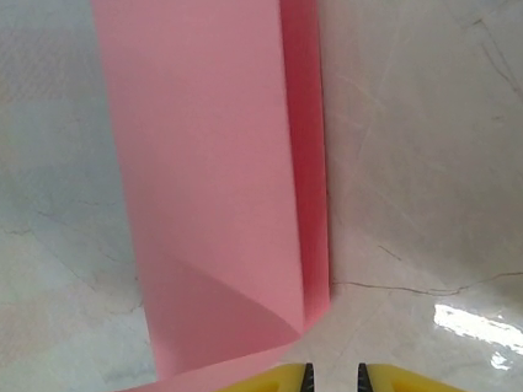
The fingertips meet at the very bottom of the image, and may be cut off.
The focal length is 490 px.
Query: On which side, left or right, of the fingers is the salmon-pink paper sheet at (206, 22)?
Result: left
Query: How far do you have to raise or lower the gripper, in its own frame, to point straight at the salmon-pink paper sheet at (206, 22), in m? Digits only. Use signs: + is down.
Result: -0.059
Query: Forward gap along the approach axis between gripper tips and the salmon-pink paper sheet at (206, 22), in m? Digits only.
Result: 0.077
